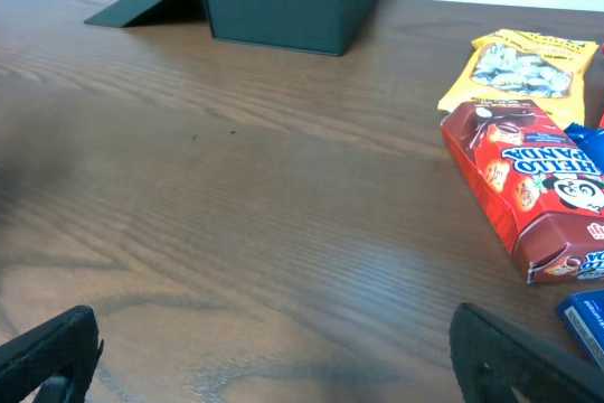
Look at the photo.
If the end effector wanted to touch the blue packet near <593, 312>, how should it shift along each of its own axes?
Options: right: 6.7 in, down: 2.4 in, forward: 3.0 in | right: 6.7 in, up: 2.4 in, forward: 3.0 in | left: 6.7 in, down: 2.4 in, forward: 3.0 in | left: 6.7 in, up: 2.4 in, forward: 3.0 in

right: 6.7 in, down: 2.4 in, forward: 3.0 in

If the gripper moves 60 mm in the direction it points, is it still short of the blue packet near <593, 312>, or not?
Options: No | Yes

Yes

